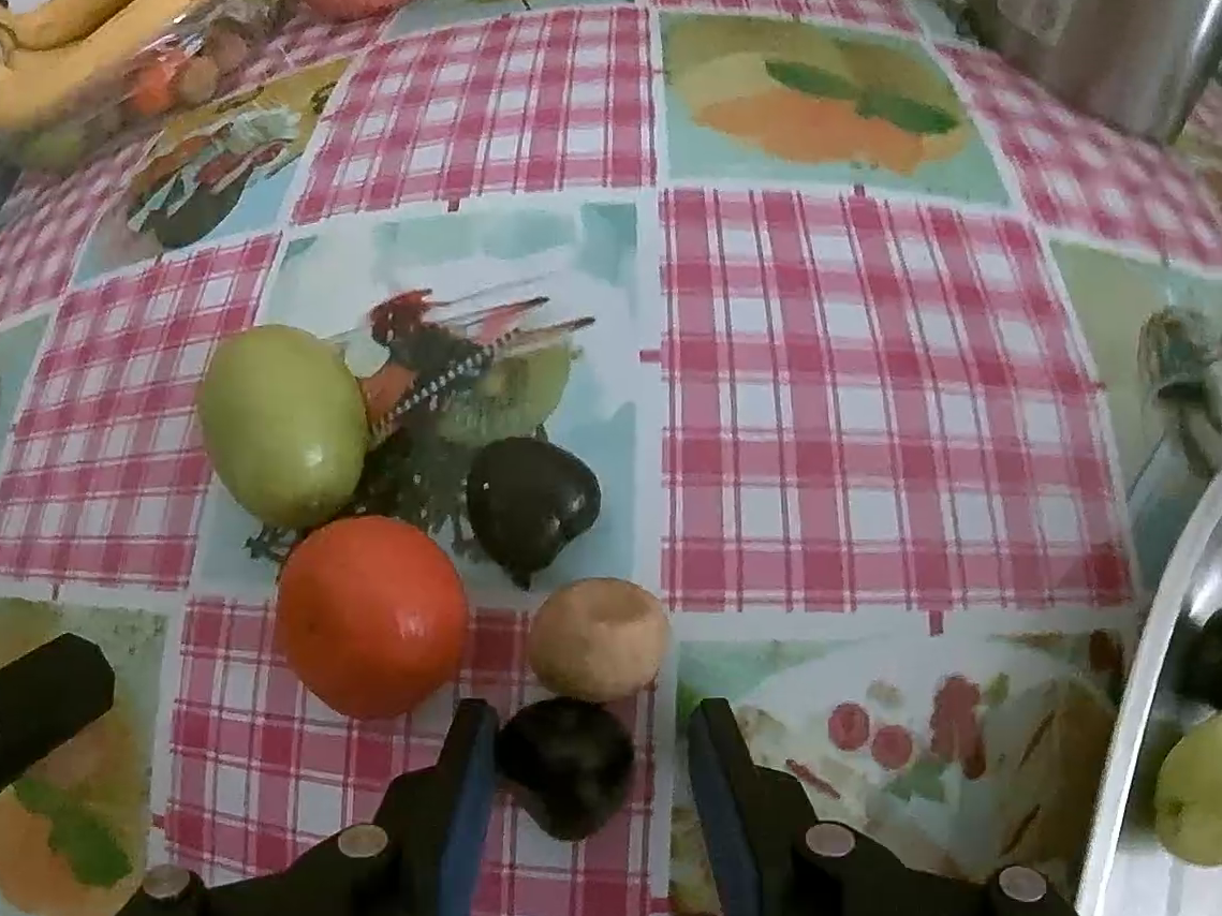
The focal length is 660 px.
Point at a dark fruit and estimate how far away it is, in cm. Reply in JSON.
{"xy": [564, 753], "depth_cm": 11.0}
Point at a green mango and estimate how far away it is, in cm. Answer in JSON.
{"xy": [278, 395], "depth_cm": 12.4}
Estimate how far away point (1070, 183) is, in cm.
15.8
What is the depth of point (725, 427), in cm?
14.5
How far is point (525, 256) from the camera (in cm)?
16.7
